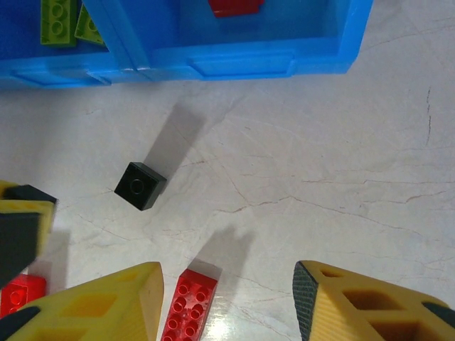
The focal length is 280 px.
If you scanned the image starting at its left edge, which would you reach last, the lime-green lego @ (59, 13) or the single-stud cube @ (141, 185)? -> the single-stud cube
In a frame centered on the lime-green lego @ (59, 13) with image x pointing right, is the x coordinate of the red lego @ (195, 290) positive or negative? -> positive
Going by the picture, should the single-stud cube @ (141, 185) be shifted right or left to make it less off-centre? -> right
